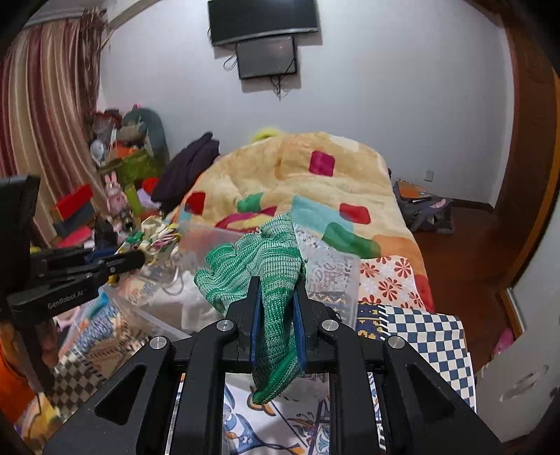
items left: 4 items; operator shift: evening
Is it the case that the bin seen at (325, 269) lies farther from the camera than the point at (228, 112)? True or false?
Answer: false
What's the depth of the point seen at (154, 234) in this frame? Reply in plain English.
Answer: 19.4cm or so.
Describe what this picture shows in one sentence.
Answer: A black gripper holds a green cloth over a clear plastic container on a bed with patterned bedding, in a cluttered room with pale walls.
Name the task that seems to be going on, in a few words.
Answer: Putting laundry in a container
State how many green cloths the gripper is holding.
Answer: The gripper is holding one green cloth.
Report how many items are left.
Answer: There are 4 items left.
